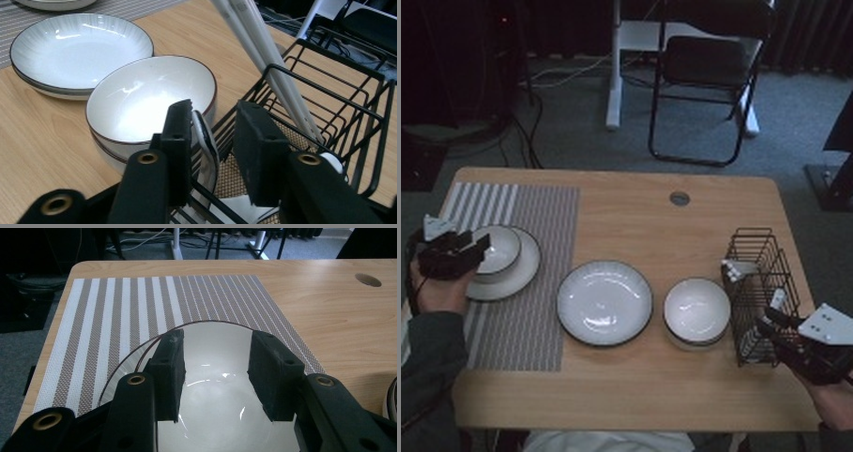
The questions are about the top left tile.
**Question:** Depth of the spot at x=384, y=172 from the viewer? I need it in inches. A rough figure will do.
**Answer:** It's 12in away.

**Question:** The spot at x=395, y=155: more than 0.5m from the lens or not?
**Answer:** no

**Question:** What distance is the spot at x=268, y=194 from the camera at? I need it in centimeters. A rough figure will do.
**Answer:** Approximately 8cm.

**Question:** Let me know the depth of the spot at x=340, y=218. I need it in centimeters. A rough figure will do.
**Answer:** Estimated at 5cm.

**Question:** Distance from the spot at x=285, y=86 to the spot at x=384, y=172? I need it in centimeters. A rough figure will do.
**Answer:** Best guess: 24cm.

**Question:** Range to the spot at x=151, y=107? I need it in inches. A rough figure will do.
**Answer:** 10in.

